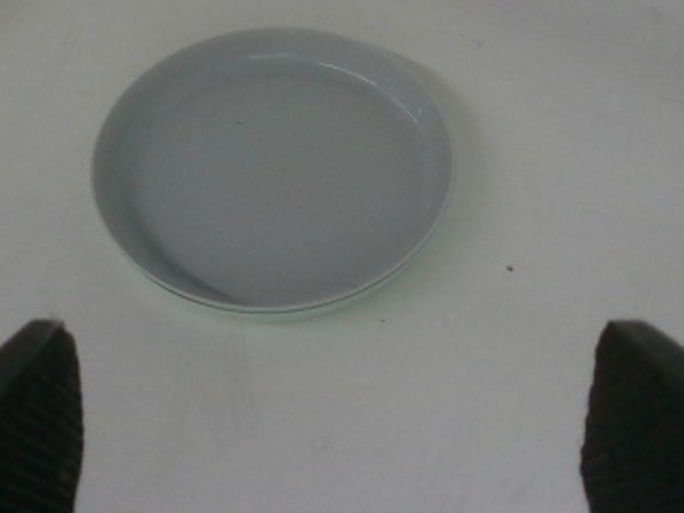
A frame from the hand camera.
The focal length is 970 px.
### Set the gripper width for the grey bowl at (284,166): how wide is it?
186mm

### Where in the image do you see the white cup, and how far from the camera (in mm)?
I can't spot any white cup.

